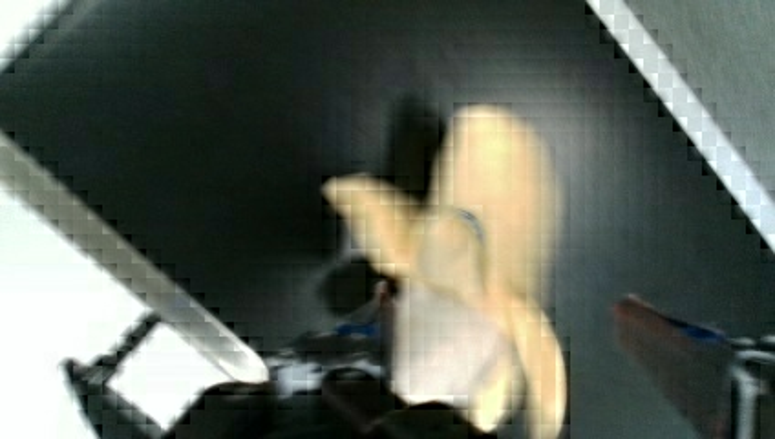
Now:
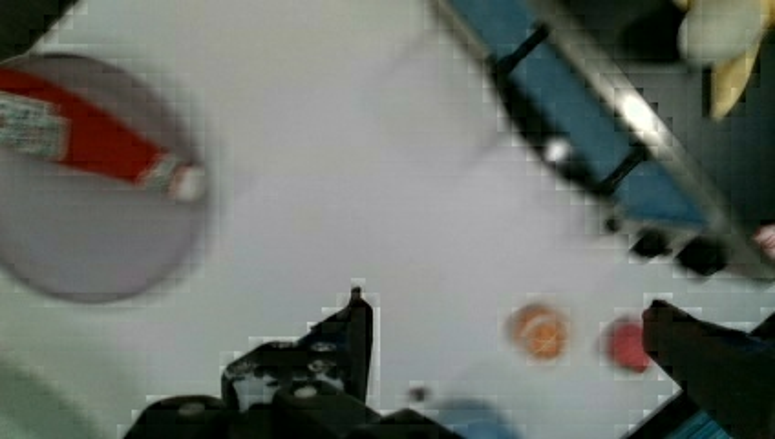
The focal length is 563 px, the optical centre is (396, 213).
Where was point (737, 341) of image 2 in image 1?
on the gripper
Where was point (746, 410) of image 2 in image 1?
on the gripper
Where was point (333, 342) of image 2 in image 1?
on the gripper
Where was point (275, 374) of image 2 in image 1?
on the gripper
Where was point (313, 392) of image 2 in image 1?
on the gripper
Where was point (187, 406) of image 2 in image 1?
on the gripper
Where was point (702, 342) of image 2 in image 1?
on the gripper
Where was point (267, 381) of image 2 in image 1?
on the gripper
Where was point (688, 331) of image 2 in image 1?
on the gripper
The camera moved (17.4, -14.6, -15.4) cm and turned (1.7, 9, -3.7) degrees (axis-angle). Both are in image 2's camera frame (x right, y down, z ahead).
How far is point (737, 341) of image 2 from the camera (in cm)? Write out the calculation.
Match in image 1: it moves with the camera, so can't triangulate
Depth by eye ≈ 13.0 cm
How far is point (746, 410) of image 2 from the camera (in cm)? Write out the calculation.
Match in image 1: it moves with the camera, so can't triangulate
Depth by eye ≈ 12.2 cm
